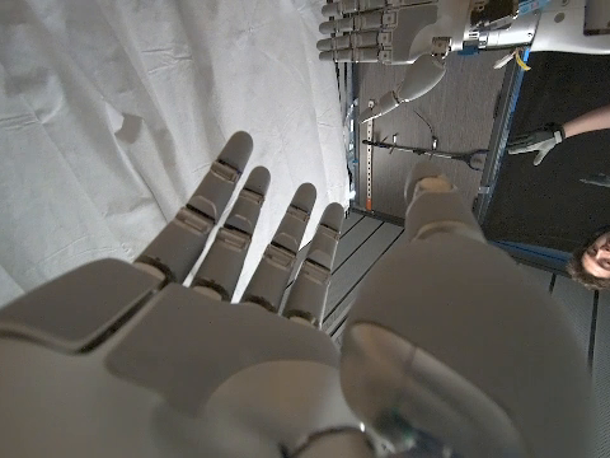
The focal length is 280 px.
The actual distance between the spot at pixel (386, 191) and the spot at pixel (378, 176) is close to 14 centimeters.
The range from the camera to the spot at pixel (356, 224) is 257 centimeters.
The segment joining the spot at pixel (356, 224) and the spot at pixel (315, 83) has a length of 166 centimeters.
In this photo, of the spot at pixel (65, 141) and the spot at pixel (378, 176), the more distant one is the spot at pixel (378, 176).
The camera sees the spot at pixel (566, 88) at a depth of 177 centimeters.
